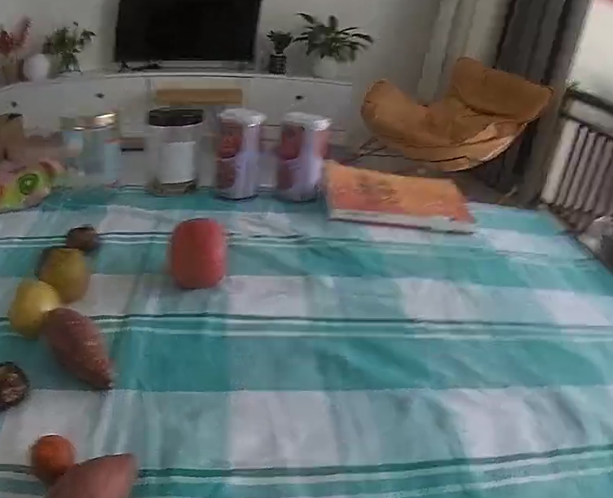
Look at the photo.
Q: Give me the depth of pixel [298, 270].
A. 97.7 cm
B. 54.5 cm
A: B. 54.5 cm
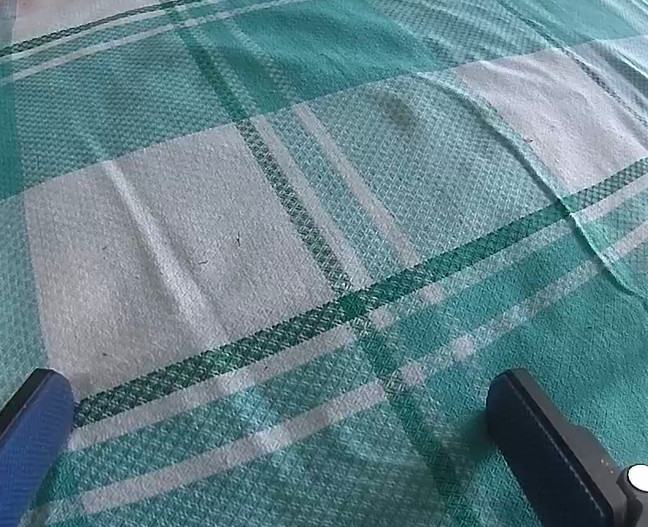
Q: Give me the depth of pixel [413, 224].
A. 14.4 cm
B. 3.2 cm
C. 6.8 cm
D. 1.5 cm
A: A. 14.4 cm
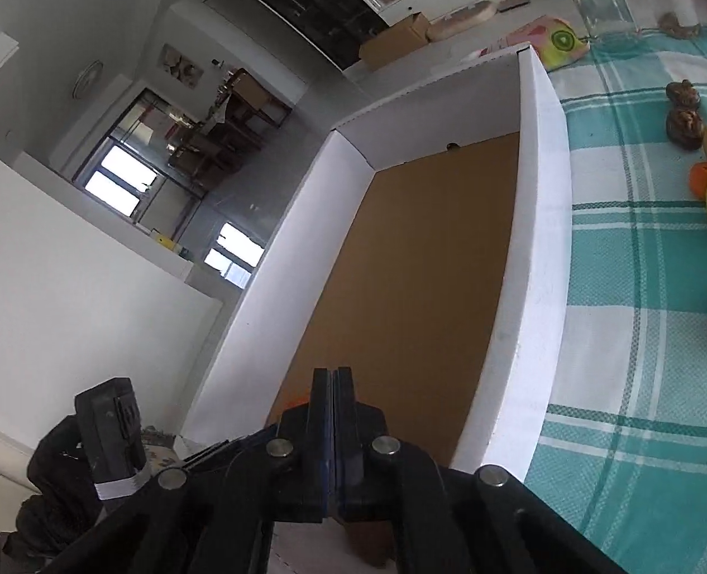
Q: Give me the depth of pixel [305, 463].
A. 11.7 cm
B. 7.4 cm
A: B. 7.4 cm
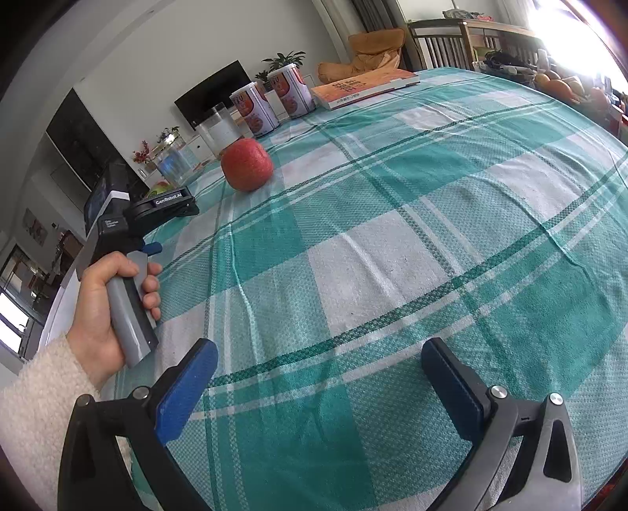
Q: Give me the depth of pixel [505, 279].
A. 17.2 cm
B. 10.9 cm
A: B. 10.9 cm
